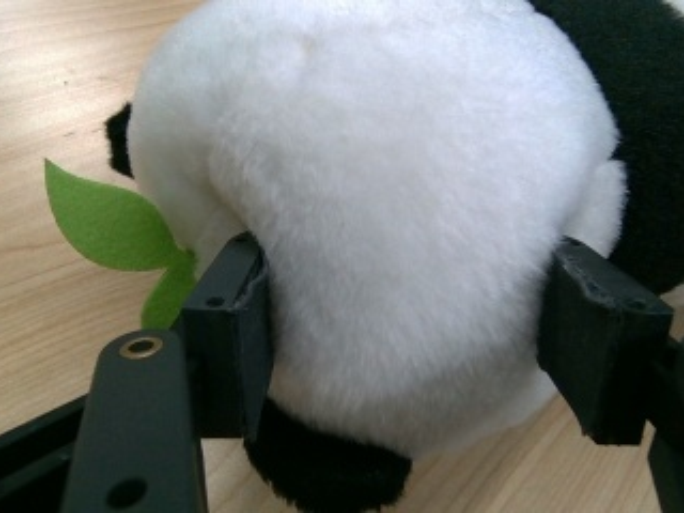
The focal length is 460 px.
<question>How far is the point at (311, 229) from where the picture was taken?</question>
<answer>8.5 cm</answer>
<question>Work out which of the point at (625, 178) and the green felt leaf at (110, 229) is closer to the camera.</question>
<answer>the point at (625, 178)</answer>
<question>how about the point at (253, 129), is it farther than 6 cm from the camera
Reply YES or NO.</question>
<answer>YES</answer>
